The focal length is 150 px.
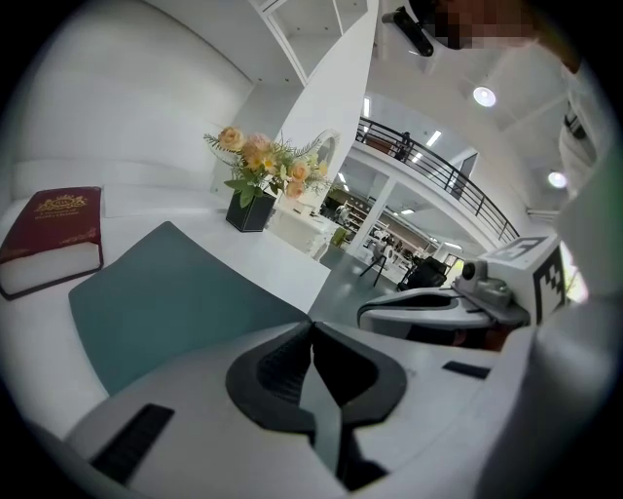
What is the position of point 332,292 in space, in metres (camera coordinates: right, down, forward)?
(0.317, 0.587, 1.982)

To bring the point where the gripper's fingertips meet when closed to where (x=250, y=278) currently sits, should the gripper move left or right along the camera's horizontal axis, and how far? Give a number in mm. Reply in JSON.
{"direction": "left", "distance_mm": 115}

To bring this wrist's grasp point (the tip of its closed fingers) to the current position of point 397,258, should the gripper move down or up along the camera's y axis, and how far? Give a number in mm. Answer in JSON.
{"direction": "down", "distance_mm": 168}

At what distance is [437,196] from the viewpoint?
2995 millimetres

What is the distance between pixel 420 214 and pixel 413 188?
1.073 metres

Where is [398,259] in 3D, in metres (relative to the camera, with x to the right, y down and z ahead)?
(2.433, 0.248, 3.656)

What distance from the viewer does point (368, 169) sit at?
11.899 ft

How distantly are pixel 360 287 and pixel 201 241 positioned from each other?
263.4cm

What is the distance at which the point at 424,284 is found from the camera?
7.544 ft

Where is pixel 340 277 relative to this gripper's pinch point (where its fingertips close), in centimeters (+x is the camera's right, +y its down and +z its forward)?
(53.2, 41.7, 242.4)

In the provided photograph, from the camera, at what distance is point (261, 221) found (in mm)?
435

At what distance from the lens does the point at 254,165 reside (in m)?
0.229

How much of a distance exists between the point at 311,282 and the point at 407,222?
483.0 centimetres

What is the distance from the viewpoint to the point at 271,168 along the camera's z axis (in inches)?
8.61

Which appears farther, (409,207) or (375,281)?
(409,207)

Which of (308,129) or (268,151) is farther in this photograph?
(308,129)

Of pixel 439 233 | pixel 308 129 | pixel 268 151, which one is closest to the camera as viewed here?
pixel 268 151

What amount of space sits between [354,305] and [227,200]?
6.418ft

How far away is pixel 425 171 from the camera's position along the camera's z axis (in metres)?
3.161

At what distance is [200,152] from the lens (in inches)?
16.41

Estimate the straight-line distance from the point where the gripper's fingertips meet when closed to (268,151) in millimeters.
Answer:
252

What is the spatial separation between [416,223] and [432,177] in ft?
4.707

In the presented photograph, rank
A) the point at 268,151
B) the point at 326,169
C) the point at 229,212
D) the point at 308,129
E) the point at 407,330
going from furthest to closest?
the point at 308,129 > the point at 229,212 > the point at 326,169 > the point at 268,151 > the point at 407,330

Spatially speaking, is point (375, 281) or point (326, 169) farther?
point (375, 281)

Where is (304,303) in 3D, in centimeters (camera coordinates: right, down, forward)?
(-1.0, 10.0, 26.7)

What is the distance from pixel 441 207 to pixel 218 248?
15.524ft

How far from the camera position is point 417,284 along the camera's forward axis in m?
2.415
